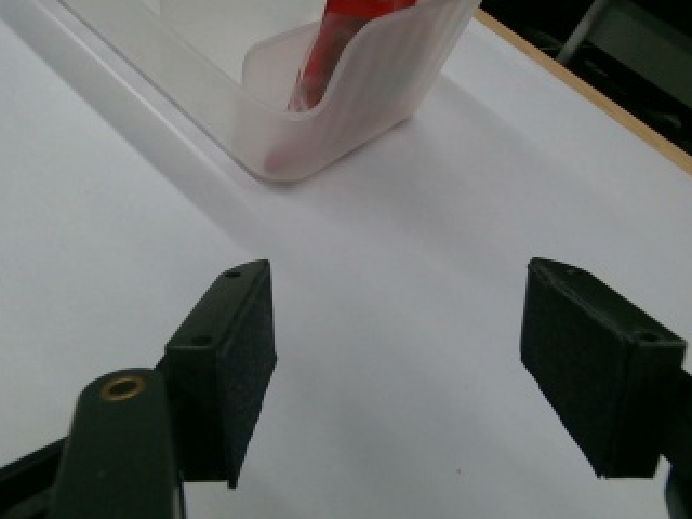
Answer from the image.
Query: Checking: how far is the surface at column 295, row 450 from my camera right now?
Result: 0.172 m
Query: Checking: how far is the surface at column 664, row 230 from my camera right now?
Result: 0.304 m
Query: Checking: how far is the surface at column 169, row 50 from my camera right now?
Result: 0.214 m
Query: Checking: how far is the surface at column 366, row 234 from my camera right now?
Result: 0.236 m
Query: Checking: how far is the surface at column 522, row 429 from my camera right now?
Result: 0.200 m
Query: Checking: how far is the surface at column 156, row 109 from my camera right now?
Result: 0.245 m
